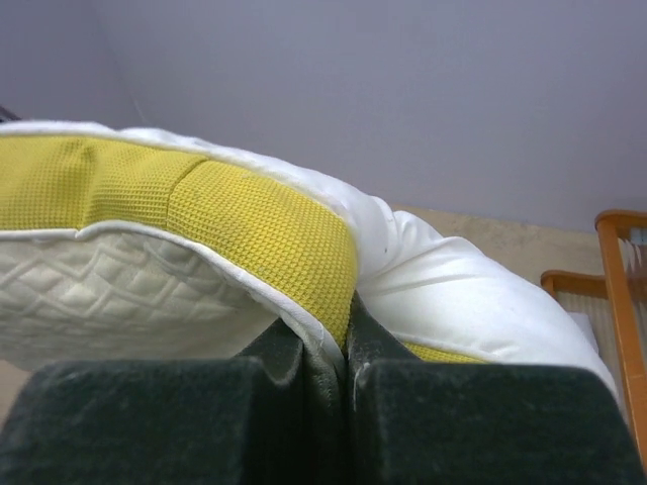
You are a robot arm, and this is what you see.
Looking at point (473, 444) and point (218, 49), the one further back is point (218, 49).
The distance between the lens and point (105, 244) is 4.8 in.
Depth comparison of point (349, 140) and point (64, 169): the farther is point (349, 140).
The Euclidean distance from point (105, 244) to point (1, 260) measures 1.4 in.
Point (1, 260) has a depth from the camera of 4.9 in.
